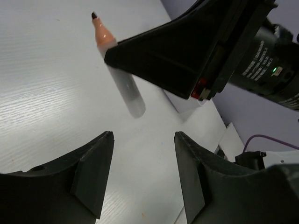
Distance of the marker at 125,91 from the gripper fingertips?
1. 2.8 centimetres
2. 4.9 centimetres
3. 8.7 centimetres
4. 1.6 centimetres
2.
